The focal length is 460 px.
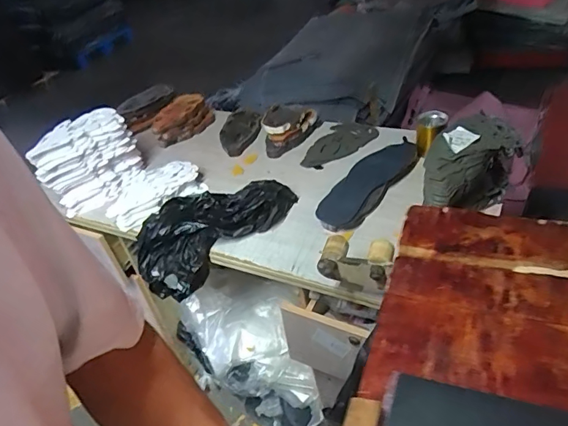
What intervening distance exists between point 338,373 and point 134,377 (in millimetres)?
611

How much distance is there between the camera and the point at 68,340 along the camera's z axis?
35.4 centimetres

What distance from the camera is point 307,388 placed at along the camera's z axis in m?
1.221

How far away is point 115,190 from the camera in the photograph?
1.239 metres

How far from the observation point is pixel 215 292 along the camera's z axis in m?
1.320

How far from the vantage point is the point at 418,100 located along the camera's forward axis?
2.272m

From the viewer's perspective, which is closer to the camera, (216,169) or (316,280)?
(316,280)

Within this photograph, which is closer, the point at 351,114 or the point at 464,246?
the point at 464,246

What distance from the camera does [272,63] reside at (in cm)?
217.4

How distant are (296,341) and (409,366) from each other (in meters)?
0.407

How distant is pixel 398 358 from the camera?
0.565 metres

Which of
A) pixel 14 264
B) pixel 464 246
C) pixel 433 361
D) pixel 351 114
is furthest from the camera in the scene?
pixel 351 114

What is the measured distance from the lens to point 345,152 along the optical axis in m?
1.202

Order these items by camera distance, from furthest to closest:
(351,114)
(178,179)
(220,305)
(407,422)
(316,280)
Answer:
1. (351,114)
2. (220,305)
3. (178,179)
4. (316,280)
5. (407,422)

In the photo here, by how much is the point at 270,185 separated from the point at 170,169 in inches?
13.12

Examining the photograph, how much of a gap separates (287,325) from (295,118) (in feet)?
1.955

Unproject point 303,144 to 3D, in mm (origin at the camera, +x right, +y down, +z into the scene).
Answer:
(56, -194, 1298)

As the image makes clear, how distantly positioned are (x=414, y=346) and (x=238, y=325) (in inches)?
31.15

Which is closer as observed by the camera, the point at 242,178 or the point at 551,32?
the point at 242,178

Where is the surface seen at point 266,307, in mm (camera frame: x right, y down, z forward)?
(-49, 267, 1303)

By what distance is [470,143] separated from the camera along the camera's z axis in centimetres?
84.8

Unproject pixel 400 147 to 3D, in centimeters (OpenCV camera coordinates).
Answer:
(28.5, -15.9, 112.9)

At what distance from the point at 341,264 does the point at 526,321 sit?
0.279 metres
